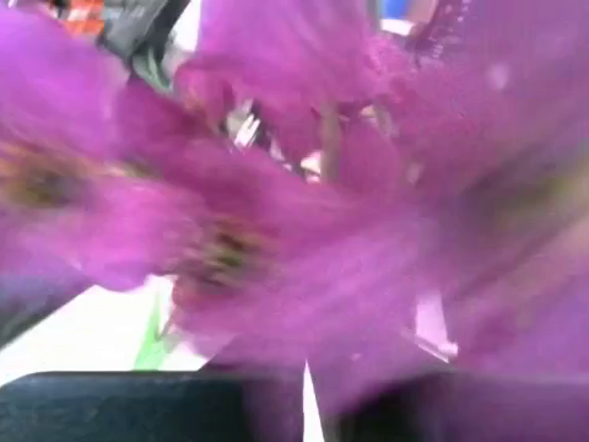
Measured from the camera, point (52, 392) is 0.033 metres away.
Of point (277, 415) and point (15, 362), the one farther from the camera is point (15, 362).
The 3D distance between point (176, 360) and point (15, 362) comes to 0.129 metres.
